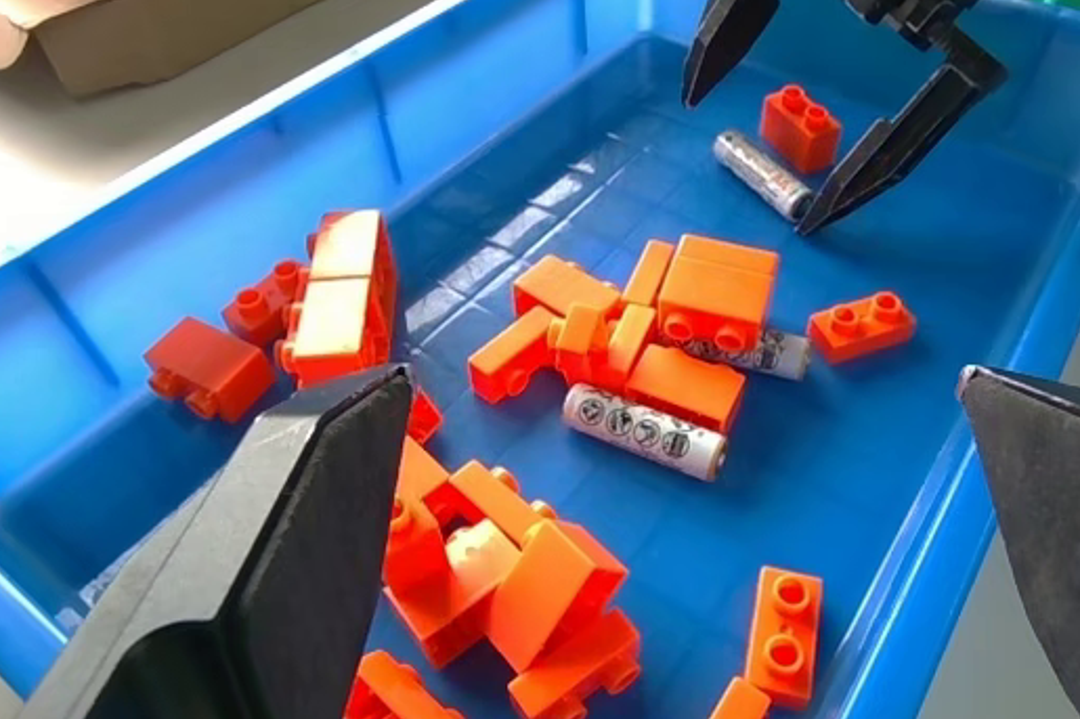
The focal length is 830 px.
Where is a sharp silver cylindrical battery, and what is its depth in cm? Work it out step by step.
Position in the image: (680, 445)
Endpoints: (564, 401), (723, 461)
Size in the image = √((723 - 564)² + (461 - 401)²) = 170 px
Physical size ≈ 4.5 cm
Depth = focal length × physical size / size in the image = 830 × 4.5 / 170 = 22.0 cm
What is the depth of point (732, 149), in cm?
30.0
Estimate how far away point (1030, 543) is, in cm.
8.3
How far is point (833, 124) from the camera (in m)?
0.299
